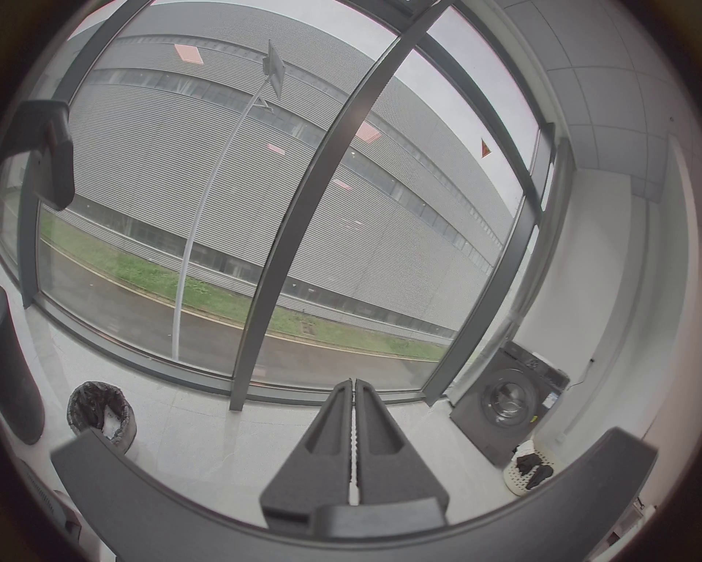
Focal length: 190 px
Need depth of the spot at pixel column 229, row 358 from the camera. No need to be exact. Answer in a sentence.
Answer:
From where the picture was taken, the spot at pixel column 229, row 358 is about 76 cm away.
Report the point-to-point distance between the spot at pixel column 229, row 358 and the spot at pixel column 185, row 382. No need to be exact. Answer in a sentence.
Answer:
The spot at pixel column 185, row 382 lies at a distance from the spot at pixel column 229, row 358 of about 25 cm.
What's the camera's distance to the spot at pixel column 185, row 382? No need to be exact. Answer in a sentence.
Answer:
The spot at pixel column 185, row 382 is at a depth of 64 cm.
